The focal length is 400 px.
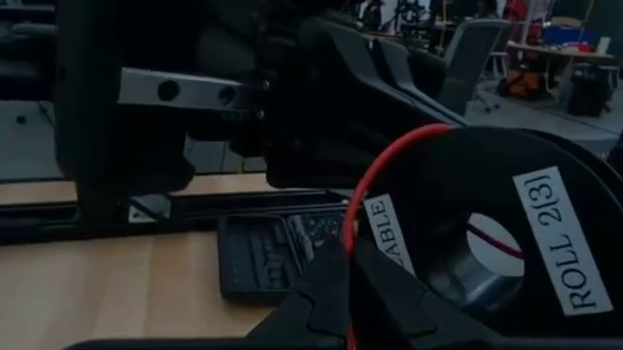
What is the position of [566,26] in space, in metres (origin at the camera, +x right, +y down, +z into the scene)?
(3.086, -1.796, 4.863)

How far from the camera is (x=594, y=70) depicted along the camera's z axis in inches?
187.01

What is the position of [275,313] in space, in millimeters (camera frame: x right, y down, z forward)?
(-6, 23, 65)

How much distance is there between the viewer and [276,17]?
0.508ft

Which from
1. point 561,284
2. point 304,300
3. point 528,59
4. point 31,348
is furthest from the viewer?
point 528,59

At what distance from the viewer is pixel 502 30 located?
1803mm

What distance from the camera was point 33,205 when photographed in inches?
20.39

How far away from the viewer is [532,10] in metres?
4.951

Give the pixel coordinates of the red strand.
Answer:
(367, 179)

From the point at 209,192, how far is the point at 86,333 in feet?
0.937

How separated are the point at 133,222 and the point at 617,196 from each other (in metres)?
0.509

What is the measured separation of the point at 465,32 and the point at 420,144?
5.832 ft

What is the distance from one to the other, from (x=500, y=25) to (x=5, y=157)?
9.548ft

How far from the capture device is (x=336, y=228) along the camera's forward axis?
52.7 centimetres

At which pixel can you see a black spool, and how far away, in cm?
[529, 248], 10.8 cm

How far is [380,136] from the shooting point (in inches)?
5.25

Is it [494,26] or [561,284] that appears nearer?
[561,284]

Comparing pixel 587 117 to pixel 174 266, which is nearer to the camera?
pixel 174 266

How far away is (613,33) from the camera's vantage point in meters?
4.566
